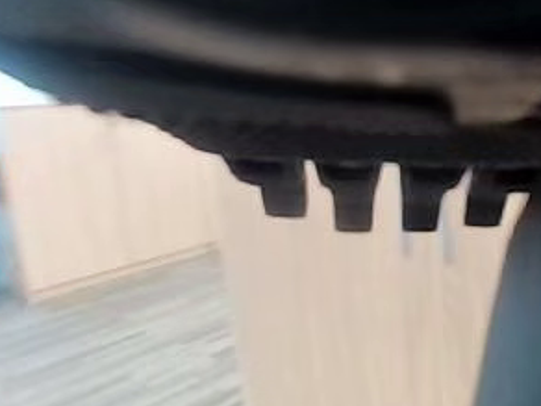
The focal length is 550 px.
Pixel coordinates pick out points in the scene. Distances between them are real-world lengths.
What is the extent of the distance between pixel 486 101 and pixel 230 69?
0.081ft

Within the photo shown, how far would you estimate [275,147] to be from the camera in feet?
0.227

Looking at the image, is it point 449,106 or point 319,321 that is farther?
point 319,321

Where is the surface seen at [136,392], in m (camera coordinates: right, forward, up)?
(-0.359, 1.626, -0.525)

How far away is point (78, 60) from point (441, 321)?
56.4 centimetres

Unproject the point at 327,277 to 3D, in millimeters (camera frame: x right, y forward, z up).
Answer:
(72, 726, -99)

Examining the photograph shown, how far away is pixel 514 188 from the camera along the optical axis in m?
0.080

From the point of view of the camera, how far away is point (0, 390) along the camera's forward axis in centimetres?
181.0

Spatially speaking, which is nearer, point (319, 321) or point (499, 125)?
point (499, 125)

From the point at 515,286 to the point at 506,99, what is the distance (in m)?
0.023

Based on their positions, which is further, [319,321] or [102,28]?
[319,321]

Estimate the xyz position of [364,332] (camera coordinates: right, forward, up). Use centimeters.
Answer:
(11.5, 68.4, -16.5)

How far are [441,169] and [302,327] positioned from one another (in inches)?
29.27

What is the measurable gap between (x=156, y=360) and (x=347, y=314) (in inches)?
47.51

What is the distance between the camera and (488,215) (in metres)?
0.094

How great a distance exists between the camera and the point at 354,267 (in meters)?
0.670

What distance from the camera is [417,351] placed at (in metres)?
0.606

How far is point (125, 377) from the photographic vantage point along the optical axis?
5.642ft

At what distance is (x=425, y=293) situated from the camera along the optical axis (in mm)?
576

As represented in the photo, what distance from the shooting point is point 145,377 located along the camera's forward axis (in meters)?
1.695

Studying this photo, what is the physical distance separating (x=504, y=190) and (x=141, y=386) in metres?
1.691
